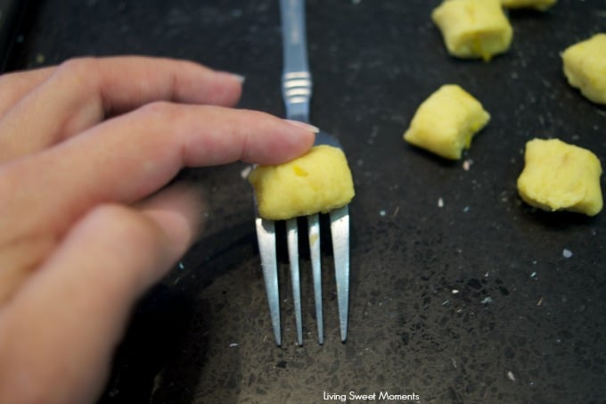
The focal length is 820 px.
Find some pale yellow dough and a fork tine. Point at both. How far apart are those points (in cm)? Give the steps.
Pale yellow dough: at (304, 185), depth: about 20.5 cm
Fork tine: at (340, 264), depth: about 21.3 cm
Offset across the image: about 2.3 cm
Depth offset = 21.3 - 20.5 = 0.8 cm
Distance = sqrt(offset across the image^2 + depth offset^2) = sqrt(2.3^2 + 0.8^2) = 2.4 cm
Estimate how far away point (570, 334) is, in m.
0.21
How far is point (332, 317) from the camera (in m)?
0.21
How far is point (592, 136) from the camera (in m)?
0.24
